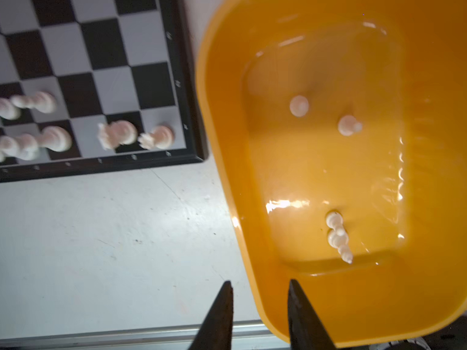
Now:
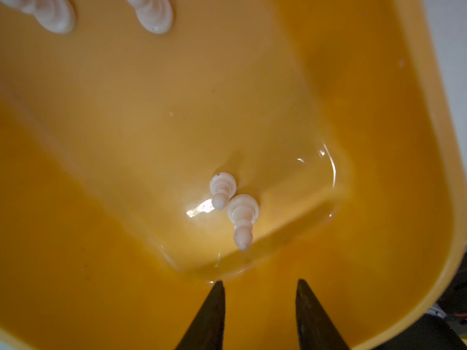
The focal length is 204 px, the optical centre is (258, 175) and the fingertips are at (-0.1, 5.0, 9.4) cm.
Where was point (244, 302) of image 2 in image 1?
[319, 293]
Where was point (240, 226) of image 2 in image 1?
[342, 247]
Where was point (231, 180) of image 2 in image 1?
[341, 218]
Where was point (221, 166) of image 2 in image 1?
[336, 208]
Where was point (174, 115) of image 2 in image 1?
[326, 172]
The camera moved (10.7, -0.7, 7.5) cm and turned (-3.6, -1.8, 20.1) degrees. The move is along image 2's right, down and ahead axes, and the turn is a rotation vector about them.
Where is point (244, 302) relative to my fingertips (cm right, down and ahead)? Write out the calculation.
Same point in image 1: (319, 293)
Lens distortion: small
Without the rotation = (319, 293) rotated by (3.6, 1.8, -20.1) degrees = (358, 250)
Shift in x = 358 − 244 = 114 px
Pixels from centre = 358 − 258 = 100 px
Depth = (focal length × move right − pixels from centre × move ahead) ÷ shift = (204 × 10.7 − 100 × 7.5) ÷ 114 = (2182.8 − 750) ÷ 114 = 1432.8 ÷ 114 = 12.6 cm
Right of the camera ≈ -0.8 cm
Down from the camera ≈ 7.4 cm
From the fingertips = (right, down, depth) − fingertips = (-0.8, 7.4, 12.6) − (-0.1, 5.0, 9.4) = (-0.7, 2.4, 3.2) cm
Between the fingers? no
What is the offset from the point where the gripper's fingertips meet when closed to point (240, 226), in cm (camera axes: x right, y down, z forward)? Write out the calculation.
Same point in image 1: (342, 247)
Lens distortion: small
Without the rotation = (342, 247) rotated by (3.6, 1.8, -20.1) degrees = (366, 200)
Shift in x = 366 − 240 = 126 px
Pixels from centre = 366 − 258 = 108 px
Depth = (focal length × move right − pixels from centre × move ahead) ÷ shift = (204 × 10.7 − 108 × 7.5) ÷ 126 = (2182.8 − 810) ÷ 126 = 1372.8 ÷ 126 = 10.9 cm
Right of the camera = (x − centre x) × depth ÷ focal length = (240 − 258) × 10.9 ÷ 204 = -1.0 cm
Down from the camera = (y − centre y) × depth ÷ focal length = (226 − 175) × 10.9 ÷ 204 = 2.7 cm
From the fingertips = (right, down, depth) − fingertips = (-1.0, 2.7, 10.9) − (-0.1, 5.0, 9.4) = (-0.9, -2.3, 1.5) cm
Between the fingers? no
